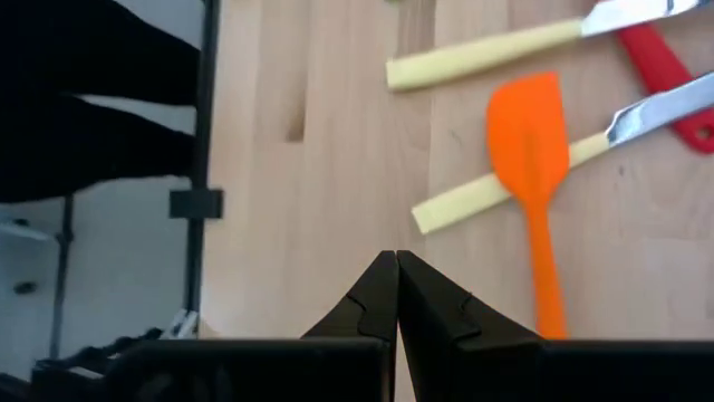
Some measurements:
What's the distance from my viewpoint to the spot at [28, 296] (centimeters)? 160.7
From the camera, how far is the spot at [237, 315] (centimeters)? 28.9
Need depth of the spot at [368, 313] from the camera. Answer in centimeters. 6.6
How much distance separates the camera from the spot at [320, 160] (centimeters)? 26.7
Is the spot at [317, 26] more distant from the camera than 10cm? yes
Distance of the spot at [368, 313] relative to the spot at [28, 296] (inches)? 85.8
